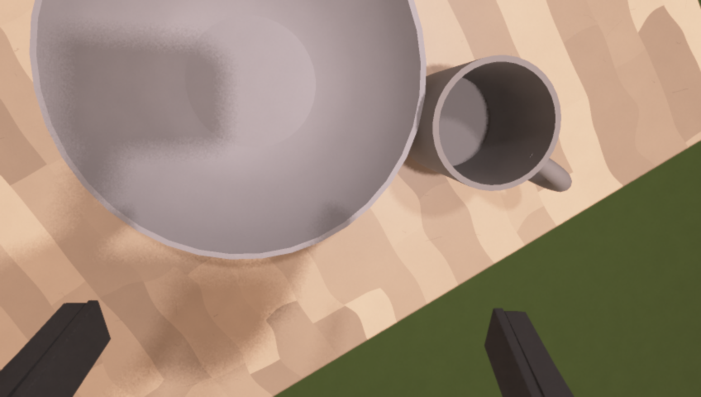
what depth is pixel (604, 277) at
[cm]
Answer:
130.9
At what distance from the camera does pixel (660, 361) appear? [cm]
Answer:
139.5
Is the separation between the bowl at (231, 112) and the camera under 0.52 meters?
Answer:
Yes.
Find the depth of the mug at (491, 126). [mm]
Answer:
281
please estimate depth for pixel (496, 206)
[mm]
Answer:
299
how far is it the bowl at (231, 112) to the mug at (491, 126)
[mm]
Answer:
170
